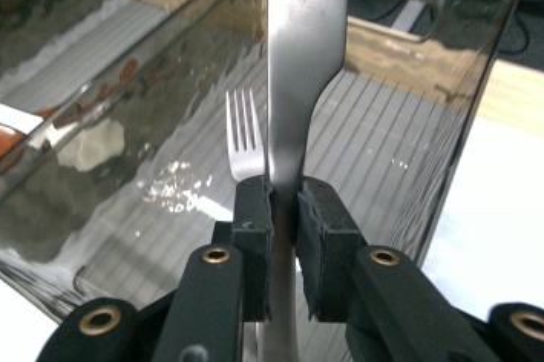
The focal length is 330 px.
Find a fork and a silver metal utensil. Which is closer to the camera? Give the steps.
Fork: at (241, 140), depth ≈ 23.7 cm
Silver metal utensil: at (302, 71), depth ≈ 8.9 cm
Depths: 8.9 < 23.7
Closer to the camera: silver metal utensil
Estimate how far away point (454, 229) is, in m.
0.194
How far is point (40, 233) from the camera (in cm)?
18.6
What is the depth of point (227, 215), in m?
0.208
